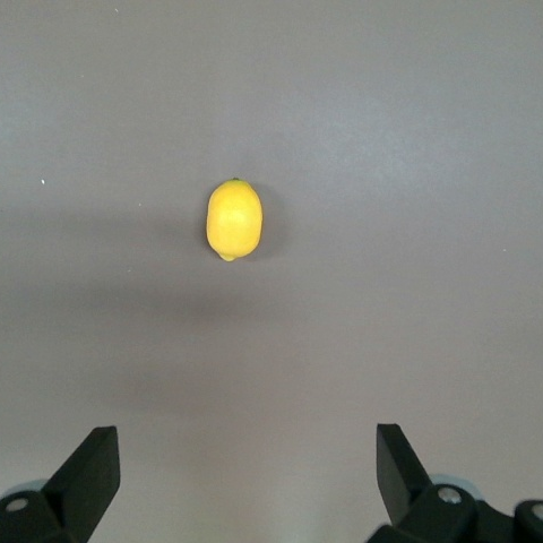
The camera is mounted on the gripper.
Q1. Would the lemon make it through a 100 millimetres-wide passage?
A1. yes

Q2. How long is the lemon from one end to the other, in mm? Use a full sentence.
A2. End to end, the lemon spans about 86 millimetres.

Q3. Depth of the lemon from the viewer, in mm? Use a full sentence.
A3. The lemon is at a depth of 462 millimetres.

